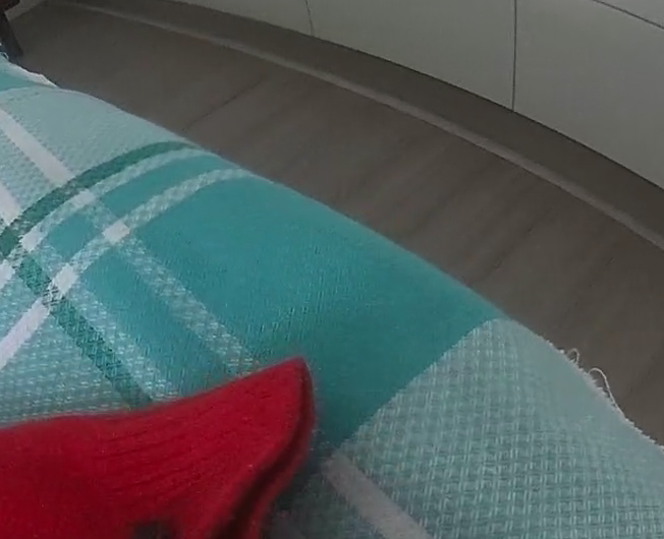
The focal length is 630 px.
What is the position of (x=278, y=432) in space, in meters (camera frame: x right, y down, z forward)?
(-0.009, 0.028, 0.107)

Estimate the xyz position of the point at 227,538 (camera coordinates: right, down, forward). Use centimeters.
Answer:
(-1.6, 4.3, 9.4)

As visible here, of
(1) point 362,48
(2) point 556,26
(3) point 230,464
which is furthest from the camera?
(1) point 362,48

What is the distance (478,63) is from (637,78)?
249mm

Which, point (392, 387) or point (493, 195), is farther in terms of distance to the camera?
point (493, 195)

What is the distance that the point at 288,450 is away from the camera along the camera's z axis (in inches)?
4.18

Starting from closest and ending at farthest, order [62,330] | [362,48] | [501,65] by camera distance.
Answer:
[62,330] < [501,65] < [362,48]

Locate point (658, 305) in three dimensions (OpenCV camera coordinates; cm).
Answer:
(42.2, 2.7, 72.8)

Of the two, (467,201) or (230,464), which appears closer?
(230,464)

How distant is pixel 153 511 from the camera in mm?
106

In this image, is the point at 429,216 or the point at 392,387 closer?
the point at 392,387

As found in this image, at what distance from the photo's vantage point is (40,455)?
0.370 ft

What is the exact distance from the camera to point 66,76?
128.0cm

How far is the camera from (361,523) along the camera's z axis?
10.5 centimetres

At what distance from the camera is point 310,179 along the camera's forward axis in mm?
929

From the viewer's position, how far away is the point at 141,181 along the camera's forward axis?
0.519 feet

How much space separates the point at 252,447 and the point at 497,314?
0.067m

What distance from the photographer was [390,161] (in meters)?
0.937

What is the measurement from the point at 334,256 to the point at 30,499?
0.085 m

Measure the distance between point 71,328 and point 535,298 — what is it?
2.260 ft

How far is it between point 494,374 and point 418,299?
0.024m

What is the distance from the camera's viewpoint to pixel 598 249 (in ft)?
2.601

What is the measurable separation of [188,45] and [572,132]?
0.821 meters
